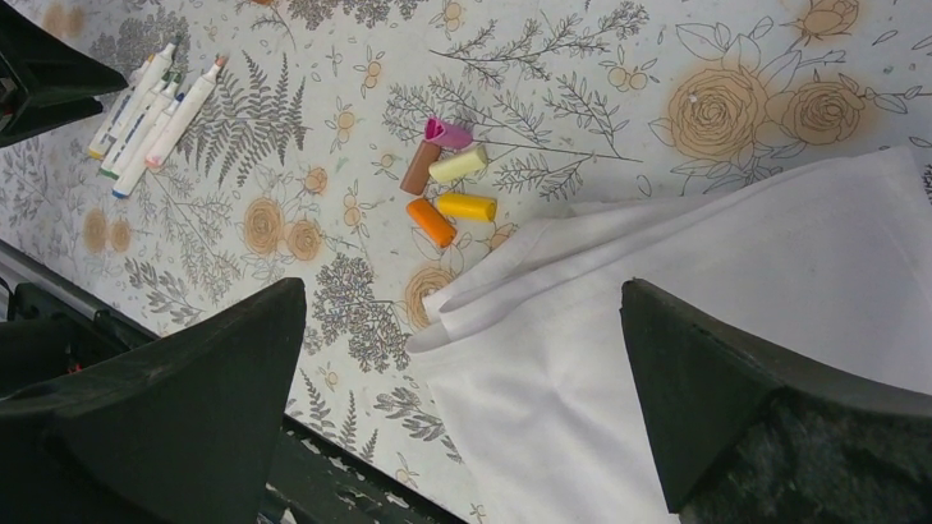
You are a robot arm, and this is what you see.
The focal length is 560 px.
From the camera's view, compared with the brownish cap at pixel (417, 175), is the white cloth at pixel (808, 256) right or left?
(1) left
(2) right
2

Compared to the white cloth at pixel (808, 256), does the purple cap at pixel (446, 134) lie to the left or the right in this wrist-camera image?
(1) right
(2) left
2

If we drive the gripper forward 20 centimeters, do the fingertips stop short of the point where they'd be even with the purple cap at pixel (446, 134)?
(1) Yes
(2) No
2

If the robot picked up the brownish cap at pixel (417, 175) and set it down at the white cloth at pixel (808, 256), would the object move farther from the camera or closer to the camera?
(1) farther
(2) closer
2

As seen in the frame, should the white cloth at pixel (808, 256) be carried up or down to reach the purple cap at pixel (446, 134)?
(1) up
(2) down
1

